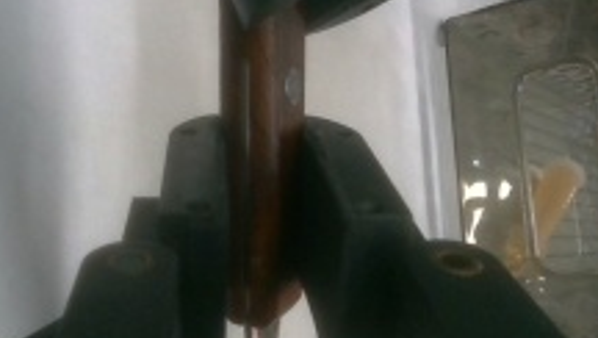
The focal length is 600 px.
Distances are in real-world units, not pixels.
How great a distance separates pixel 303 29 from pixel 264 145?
0.71 inches

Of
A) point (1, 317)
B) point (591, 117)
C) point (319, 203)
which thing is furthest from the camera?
point (591, 117)

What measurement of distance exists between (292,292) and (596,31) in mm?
204

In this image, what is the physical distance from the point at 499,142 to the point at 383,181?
198mm

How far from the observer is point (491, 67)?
272mm

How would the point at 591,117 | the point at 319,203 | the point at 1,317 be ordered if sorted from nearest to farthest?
the point at 319,203
the point at 1,317
the point at 591,117

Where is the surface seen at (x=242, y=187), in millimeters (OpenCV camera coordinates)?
(-8, 3, 88)

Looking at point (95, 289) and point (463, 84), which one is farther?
point (463, 84)

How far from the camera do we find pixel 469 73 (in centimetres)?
27.8

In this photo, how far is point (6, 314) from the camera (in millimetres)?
115

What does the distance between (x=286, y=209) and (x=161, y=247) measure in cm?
2.6

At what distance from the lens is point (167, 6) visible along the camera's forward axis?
156 millimetres

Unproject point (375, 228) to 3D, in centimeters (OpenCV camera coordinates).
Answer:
(0.9, 0.7, 7.4)

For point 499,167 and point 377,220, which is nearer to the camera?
point 377,220

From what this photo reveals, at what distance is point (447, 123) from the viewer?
0.930 feet

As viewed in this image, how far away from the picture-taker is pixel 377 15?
246mm

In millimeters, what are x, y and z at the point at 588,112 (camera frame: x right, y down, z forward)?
(109, -22, 247)

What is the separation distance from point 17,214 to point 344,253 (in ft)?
0.252

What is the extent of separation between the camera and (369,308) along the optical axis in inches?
3.03

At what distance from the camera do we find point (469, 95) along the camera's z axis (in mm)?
277

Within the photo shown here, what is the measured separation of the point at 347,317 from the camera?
0.077 m

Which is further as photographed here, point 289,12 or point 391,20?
point 391,20

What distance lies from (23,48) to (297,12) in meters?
0.070
